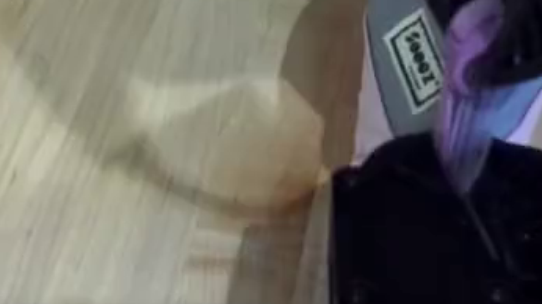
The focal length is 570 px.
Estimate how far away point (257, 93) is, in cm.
26.3
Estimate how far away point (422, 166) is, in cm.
15.8
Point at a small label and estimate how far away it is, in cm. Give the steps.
Position in the image: (409, 38)
Opposite edges: (402, 21), (432, 102)
Size in the image = sqrt((432 - 402)**2 + (102 - 21)**2) = 86 px
True size ~ 2.9 cm
Distance from the camera = focal length * true size / size in the image = 570 * 2.9 / 86 = 19.2 cm
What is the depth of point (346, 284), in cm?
12.5
